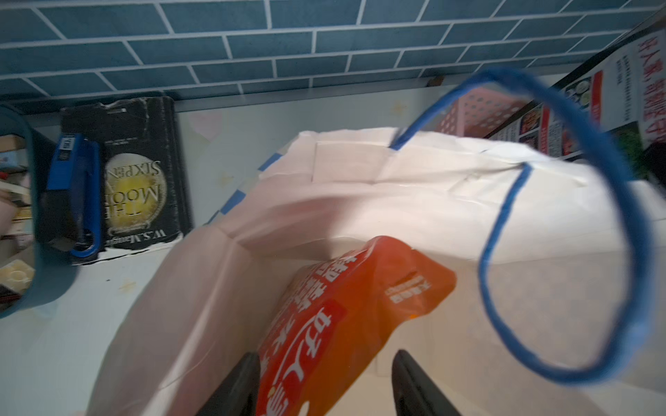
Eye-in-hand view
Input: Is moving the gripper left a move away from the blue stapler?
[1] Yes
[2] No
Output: [2] No
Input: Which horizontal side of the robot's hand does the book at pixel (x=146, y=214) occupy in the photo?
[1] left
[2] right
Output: [1] left
